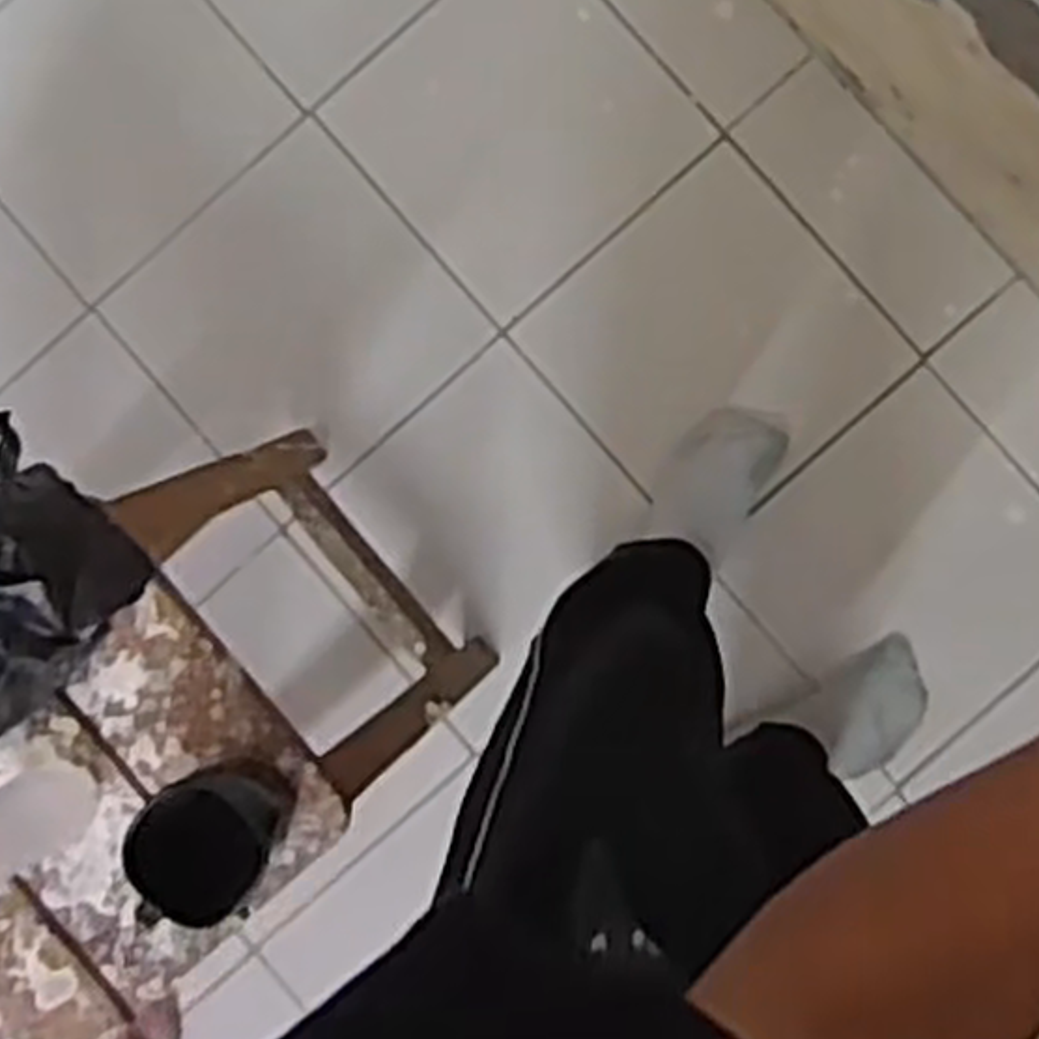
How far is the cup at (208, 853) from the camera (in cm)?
91.5
